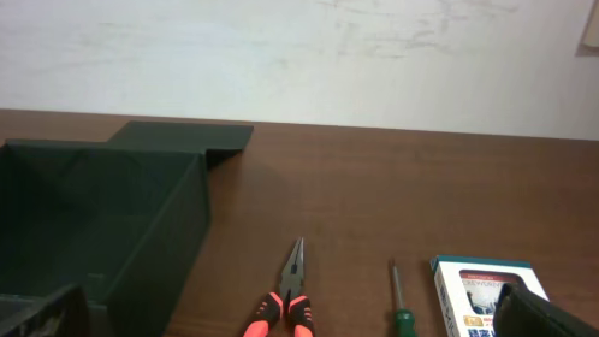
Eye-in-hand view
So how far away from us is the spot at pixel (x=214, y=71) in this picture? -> It's roughly 0.600 m from the lens.
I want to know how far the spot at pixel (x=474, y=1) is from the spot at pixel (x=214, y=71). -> My estimate is 0.383 m.
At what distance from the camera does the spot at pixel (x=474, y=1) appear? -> Somewhere near 0.522 m.
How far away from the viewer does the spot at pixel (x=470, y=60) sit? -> I'd say 0.561 m.
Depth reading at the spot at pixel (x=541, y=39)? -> It's 0.538 m away.
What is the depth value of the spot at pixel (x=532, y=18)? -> The spot at pixel (x=532, y=18) sits about 0.527 m away.
